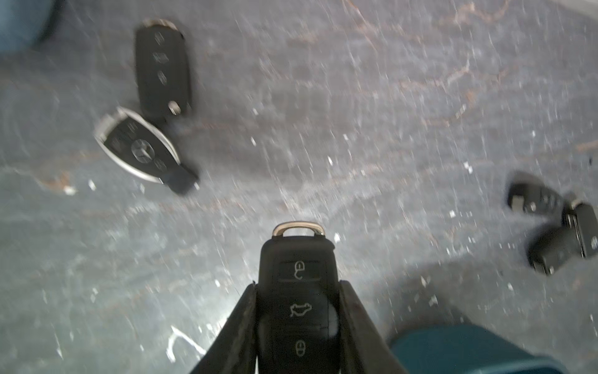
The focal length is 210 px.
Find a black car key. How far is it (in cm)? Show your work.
Position in the image: (297, 285)
Opposite edges: (257, 298), (338, 297)
Apparent span = √((338 − 257)² + (298 − 297)²) = 81 px
Physical span ≈ 3.2 cm
Distance from the camera = focal length × physical span / apparent span = 210 × 3.2 / 81 = 8.3 cm
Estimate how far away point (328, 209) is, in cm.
19.8
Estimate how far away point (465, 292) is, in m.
0.236
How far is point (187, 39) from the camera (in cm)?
17.0
